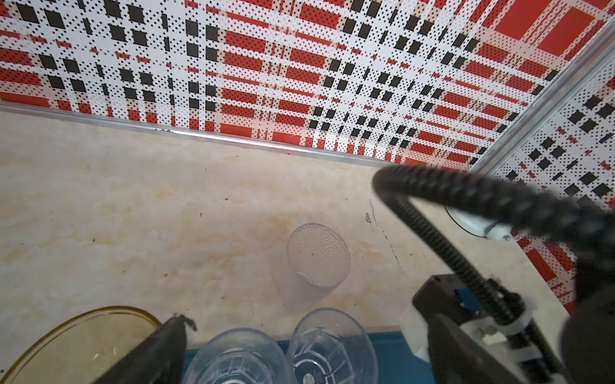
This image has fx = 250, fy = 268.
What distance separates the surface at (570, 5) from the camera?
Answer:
It's about 45.8 centimetres away.
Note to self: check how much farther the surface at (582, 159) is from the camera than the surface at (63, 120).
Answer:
I'd say 11.7 centimetres.
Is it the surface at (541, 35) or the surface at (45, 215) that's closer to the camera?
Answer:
It looks like the surface at (45, 215) is nearer.
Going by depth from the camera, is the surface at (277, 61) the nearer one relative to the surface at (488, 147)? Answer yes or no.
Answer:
yes
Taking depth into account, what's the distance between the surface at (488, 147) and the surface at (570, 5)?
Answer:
My estimate is 31.3 centimetres.
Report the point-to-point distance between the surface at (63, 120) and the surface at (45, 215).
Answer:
I'd say 18.8 centimetres.
